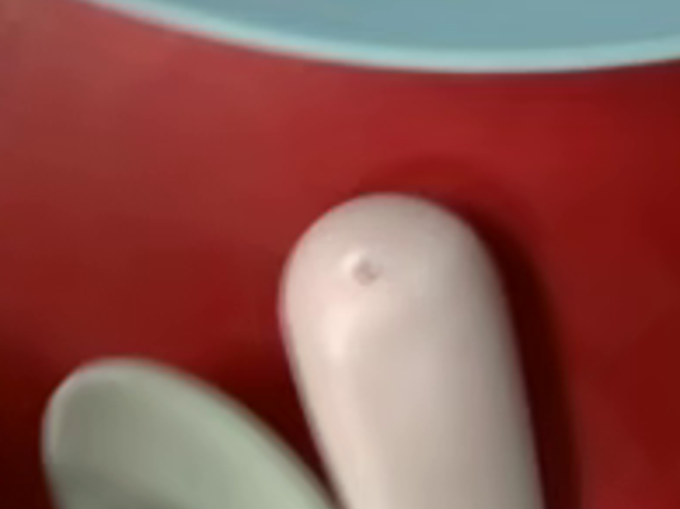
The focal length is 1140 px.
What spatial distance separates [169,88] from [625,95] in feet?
0.15

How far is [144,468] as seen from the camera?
120 mm

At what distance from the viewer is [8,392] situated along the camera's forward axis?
0.13 metres

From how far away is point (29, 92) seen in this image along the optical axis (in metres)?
0.12

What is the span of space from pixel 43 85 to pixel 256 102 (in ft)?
0.07

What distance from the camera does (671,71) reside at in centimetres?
10.3

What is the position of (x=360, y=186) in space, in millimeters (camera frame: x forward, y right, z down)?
(114, 2, -7)

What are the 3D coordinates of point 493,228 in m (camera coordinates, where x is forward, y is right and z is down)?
(0.111, 0.015, -0.002)

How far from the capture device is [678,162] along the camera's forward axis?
10.4 cm

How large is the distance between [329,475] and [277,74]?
1.67 inches

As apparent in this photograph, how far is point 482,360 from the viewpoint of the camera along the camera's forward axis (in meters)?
0.11

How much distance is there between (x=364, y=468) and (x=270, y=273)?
0.074 feet

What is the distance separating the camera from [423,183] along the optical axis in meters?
0.11

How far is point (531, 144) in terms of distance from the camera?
108 millimetres

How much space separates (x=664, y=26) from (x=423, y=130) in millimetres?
31

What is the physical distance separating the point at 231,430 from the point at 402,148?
3.3 centimetres

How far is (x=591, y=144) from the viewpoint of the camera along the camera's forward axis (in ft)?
0.35

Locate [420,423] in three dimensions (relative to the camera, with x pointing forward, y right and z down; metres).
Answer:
(0.110, 0.008, 0.017)
